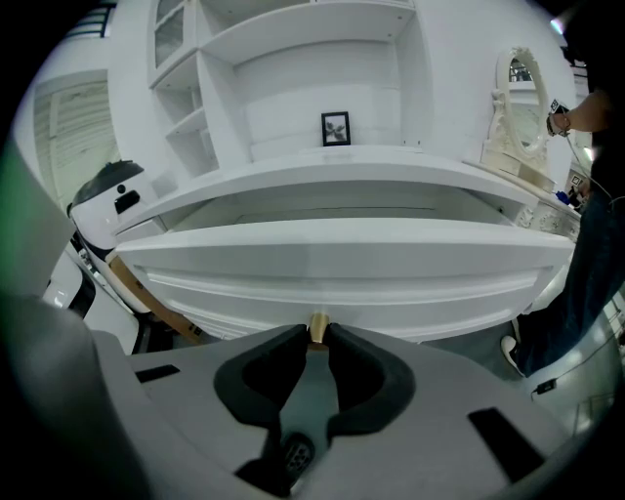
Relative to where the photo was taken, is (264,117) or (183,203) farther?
(264,117)

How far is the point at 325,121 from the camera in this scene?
51.8 cm

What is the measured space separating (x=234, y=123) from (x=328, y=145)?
42.8 cm

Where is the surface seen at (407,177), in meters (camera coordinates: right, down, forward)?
(0.081, -0.066, 0.110)

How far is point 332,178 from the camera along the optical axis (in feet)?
0.395

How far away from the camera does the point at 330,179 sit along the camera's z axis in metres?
0.121

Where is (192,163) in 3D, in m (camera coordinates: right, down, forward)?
(-0.624, -0.453, 0.558)

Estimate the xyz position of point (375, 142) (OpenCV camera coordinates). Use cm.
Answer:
(26.5, -48.9, 54.0)

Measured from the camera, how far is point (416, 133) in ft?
1.284

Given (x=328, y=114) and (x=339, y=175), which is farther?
(x=328, y=114)

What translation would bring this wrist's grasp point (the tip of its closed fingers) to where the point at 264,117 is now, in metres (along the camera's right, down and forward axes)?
(-0.234, -0.687, 0.426)

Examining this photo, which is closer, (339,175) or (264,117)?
(339,175)

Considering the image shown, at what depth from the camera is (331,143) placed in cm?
54.7

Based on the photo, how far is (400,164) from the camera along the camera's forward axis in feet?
0.347

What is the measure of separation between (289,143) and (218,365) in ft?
2.567

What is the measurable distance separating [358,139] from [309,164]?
2.064ft

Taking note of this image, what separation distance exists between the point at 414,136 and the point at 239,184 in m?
0.642

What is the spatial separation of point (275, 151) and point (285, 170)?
2.177 ft

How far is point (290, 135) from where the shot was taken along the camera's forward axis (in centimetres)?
57.4

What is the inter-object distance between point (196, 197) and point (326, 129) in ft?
2.075

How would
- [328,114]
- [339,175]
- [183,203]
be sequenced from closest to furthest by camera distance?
1. [339,175]
2. [183,203]
3. [328,114]

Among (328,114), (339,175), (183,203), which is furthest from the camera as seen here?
(328,114)

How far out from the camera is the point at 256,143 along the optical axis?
1.983 ft

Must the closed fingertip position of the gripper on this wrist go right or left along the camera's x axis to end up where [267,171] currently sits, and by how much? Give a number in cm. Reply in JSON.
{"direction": "left", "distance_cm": 3.8}

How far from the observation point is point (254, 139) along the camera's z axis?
59.4cm

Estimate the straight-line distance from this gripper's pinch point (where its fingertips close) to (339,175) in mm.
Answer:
123
